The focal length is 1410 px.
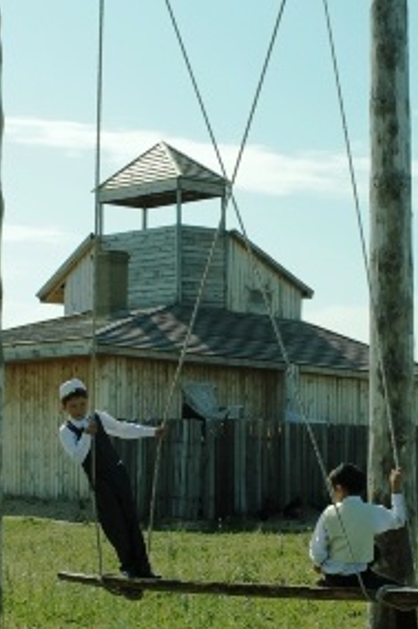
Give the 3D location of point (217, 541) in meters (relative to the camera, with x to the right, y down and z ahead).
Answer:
(0.13, 3.22, 20.01)

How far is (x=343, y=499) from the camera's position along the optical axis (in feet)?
31.4

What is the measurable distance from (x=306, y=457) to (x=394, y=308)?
1594 cm

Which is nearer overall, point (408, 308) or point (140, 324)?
point (408, 308)

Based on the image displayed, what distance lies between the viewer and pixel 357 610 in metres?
12.3

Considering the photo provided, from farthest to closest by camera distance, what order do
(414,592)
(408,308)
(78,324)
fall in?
(78,324)
(408,308)
(414,592)

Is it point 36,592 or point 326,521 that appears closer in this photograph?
point 326,521

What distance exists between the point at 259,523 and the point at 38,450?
244 inches

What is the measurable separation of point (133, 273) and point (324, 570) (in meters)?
23.2

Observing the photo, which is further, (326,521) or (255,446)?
(255,446)

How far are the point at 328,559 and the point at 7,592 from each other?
14.5ft

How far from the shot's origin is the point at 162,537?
2027cm

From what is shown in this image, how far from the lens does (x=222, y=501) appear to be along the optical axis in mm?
24693

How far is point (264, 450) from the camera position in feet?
83.0

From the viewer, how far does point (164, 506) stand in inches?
972

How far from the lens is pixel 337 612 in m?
12.1

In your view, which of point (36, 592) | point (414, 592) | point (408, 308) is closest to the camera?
point (414, 592)

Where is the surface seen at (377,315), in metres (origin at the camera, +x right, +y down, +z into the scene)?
(1.22, 0.01, 10.26)

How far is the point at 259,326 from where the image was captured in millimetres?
32215

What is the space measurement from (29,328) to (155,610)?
19.5 metres

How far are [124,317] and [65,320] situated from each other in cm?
236

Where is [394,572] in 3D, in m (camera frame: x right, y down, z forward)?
(1.33, 1.84, 10.07)

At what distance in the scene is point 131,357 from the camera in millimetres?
27451
